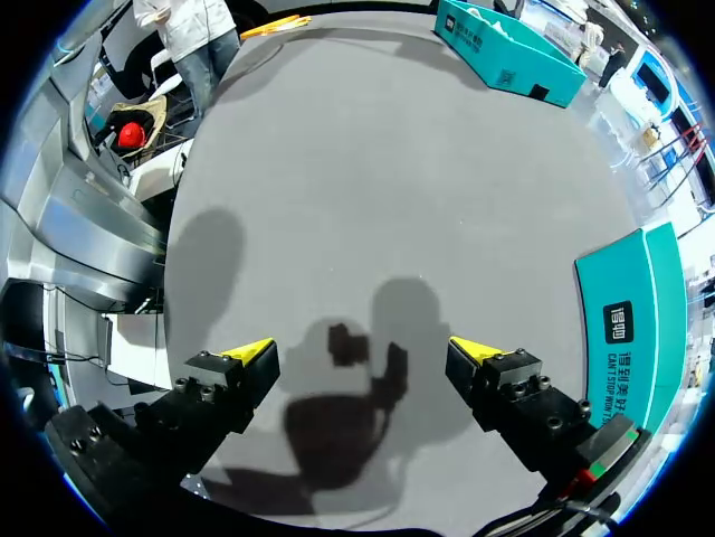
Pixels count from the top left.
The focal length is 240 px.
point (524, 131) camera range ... 325 millimetres
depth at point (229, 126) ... 337 millimetres
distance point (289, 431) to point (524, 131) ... 605 millimetres
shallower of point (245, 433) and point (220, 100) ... point (245, 433)
